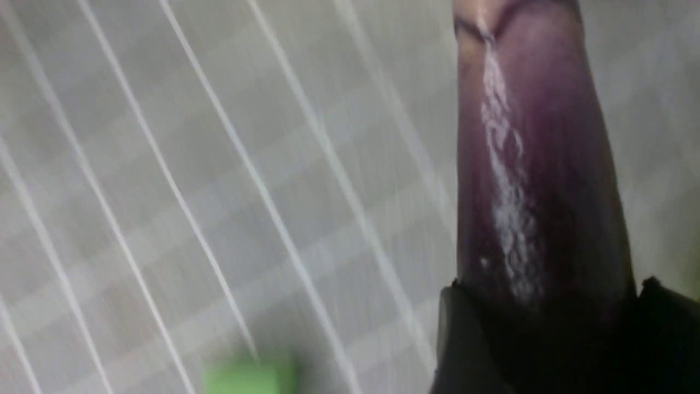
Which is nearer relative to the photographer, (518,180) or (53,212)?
(518,180)

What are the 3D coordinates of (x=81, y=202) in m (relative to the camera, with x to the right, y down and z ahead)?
(-0.147, -0.002, 0.263)

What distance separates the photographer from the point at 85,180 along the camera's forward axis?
0.263m

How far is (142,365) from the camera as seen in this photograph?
0.261 m

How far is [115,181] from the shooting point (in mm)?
261

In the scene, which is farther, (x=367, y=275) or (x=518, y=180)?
(x=367, y=275)

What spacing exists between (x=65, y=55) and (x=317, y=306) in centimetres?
18.5

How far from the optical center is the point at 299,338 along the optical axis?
25.3 centimetres

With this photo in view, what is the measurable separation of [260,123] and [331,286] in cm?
9.0

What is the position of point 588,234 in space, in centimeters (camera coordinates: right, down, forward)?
(4.4, 0.5, 9.6)

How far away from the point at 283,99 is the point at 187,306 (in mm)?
118

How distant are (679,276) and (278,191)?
0.195 m

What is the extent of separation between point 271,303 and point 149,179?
9.1 cm

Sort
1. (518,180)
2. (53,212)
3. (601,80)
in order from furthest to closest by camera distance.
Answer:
1. (53,212)
2. (601,80)
3. (518,180)

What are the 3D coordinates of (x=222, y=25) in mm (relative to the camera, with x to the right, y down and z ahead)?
(-69, -91, 250)

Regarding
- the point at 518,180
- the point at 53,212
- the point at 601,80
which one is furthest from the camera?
the point at 53,212

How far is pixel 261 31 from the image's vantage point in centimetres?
24.8

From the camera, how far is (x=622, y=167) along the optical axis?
0.767 feet

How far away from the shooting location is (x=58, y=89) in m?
0.262

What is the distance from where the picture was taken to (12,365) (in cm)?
26.8

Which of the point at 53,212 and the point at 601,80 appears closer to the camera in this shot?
the point at 601,80

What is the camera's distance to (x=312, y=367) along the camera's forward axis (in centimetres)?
25.3
